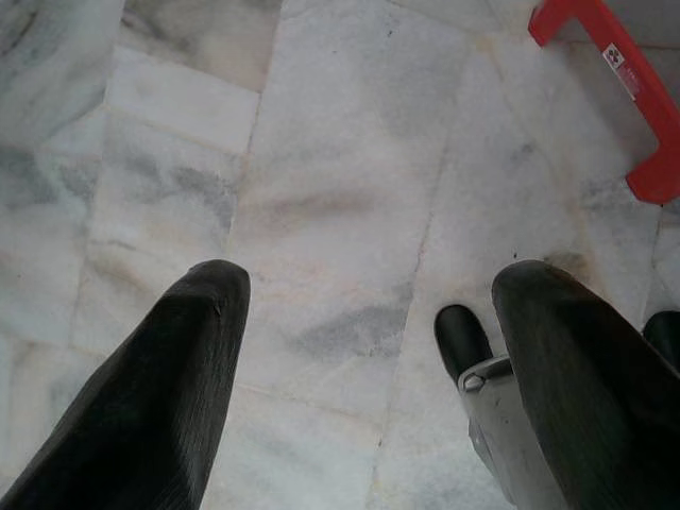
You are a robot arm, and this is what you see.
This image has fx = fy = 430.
Where along the depth axis is the floor located at x=340, y=190, counting from the camera?
A. 104.6 cm B. 69.9 cm

B. 69.9 cm

If I'm looking through this camera, how far away is pixel x=559, y=339?
A. 7.4 cm B. 10.5 cm C. 21.2 cm D. 15.0 cm

A. 7.4 cm

Depth estimate for pixel x=374, y=278, please.
A. 31.6 cm B. 6.8 cm C. 14.7 cm D. 68.2 cm

D. 68.2 cm

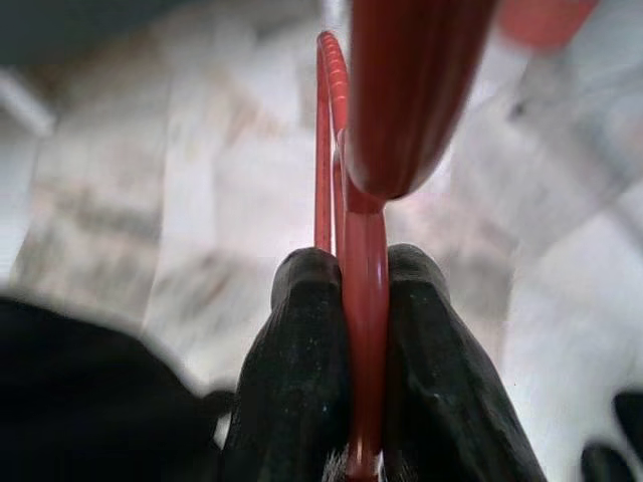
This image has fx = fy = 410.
Where along the depth axis is pixel x=168, y=170, counting from the camera?
A. 8.7 cm B. 88.9 cm C. 18.8 cm D. 40.9 cm

B. 88.9 cm

If I'm looking through this camera, how far away is pixel x=586, y=446?
A. 8.4 cm B. 31.9 cm C. 62.0 cm D. 16.4 cm

C. 62.0 cm

Depth estimate for pixel x=604, y=98, please.
A. 40.1 cm B. 189.1 cm C. 87.0 cm D. 410.8 cm

C. 87.0 cm

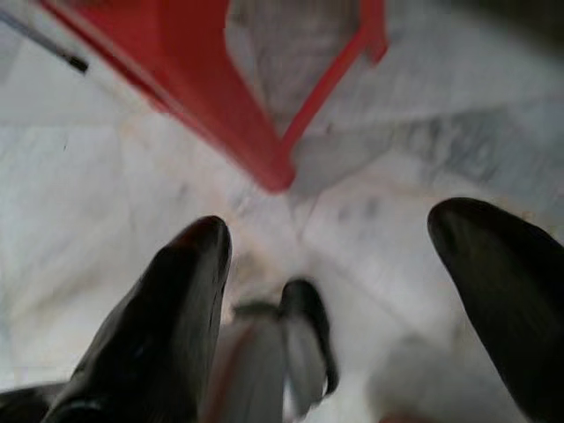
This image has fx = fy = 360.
Where along the depth axis is the red stool located at x=220, y=97, counting from the camera?
A. 18.4 cm B. 31.3 cm

B. 31.3 cm

If I'm looking through this camera, how far away is pixel x=219, y=171?
A. 34.5 cm B. 68.3 cm

B. 68.3 cm

Depth estimate for pixel x=452, y=129, please.
A. 61.6 cm B. 29.9 cm

A. 61.6 cm

